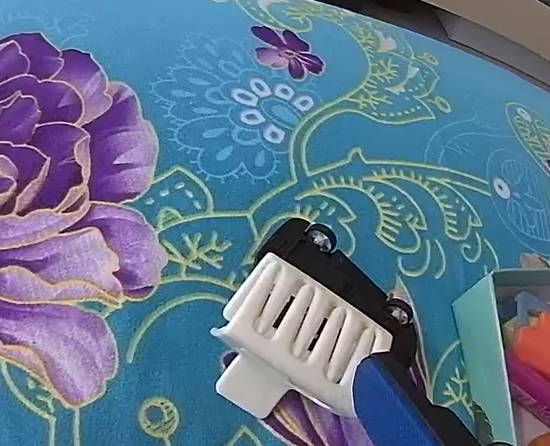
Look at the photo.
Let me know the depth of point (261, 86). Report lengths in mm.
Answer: 249
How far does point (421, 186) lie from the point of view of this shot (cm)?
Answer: 25.2
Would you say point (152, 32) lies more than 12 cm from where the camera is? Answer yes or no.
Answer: Yes
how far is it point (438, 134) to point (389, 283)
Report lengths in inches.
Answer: 4.5
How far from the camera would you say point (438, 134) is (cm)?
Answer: 28.1
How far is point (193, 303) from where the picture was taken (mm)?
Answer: 175
